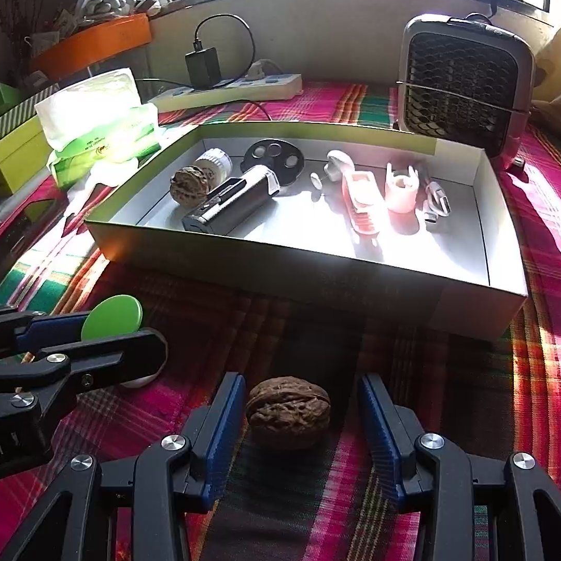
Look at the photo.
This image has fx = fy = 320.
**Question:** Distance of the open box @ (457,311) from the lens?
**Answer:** 12.5 cm

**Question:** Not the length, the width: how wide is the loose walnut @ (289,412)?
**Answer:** 2.9 cm

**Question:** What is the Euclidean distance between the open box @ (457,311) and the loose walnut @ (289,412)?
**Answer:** 8.2 cm

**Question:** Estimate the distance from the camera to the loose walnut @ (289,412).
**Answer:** 10.1 cm

